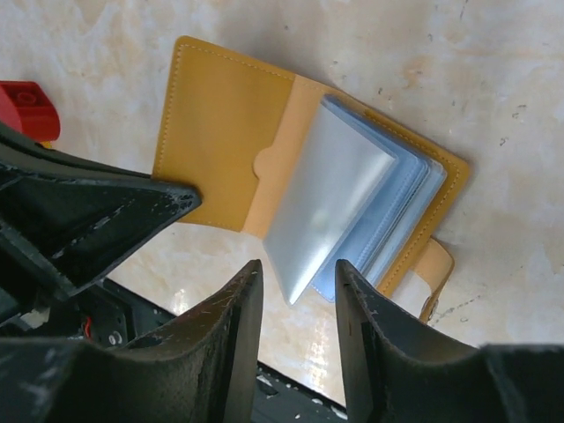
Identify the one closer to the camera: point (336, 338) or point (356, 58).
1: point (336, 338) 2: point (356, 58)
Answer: 2
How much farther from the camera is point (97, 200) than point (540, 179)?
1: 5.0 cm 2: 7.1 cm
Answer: 1
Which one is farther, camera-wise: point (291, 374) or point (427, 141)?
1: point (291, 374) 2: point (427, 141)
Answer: 1
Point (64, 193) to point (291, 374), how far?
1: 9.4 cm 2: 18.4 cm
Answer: 2
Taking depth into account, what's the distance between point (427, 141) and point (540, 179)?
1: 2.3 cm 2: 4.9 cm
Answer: 2
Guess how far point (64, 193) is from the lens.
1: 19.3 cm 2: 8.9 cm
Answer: 1
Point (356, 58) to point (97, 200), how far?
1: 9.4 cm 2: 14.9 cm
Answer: 2
